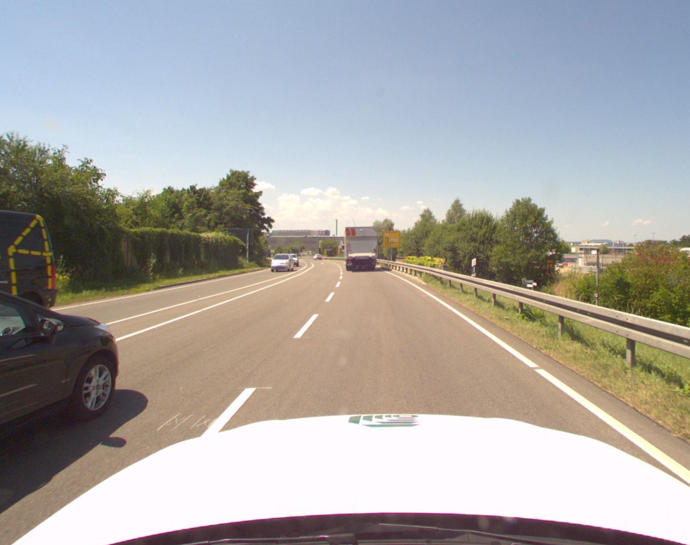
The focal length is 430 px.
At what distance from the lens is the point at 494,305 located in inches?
432

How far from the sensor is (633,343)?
6.16m

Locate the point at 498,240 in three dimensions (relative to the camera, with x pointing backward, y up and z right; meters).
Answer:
(-38.55, 2.95, 14.18)

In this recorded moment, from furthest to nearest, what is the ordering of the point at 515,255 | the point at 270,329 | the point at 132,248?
1. the point at 515,255
2. the point at 132,248
3. the point at 270,329

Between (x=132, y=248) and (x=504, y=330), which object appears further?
(x=132, y=248)

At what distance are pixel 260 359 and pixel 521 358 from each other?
3682mm

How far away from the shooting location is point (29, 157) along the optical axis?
66.8ft

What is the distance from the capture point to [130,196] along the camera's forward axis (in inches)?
1605

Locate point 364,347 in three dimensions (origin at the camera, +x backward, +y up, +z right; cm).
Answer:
(-697, -118, 34)

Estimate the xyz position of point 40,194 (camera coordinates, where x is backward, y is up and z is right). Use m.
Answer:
(-19.18, 3.31, -12.81)

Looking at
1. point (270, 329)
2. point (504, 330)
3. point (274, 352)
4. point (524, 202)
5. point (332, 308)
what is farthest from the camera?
point (524, 202)

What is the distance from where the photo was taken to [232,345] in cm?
744

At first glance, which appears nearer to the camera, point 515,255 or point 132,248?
point 132,248

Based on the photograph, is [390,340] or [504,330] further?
[504,330]

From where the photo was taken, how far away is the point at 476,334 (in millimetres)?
7672

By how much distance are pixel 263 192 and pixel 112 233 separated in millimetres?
34186

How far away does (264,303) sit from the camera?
13.4 metres

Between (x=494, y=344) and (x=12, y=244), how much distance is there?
401 inches

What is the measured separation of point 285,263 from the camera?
39.1 metres

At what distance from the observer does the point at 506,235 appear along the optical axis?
3919 centimetres

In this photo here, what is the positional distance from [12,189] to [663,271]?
29562mm

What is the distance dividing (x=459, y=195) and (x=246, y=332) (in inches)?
2193

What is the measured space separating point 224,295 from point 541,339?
12571 mm
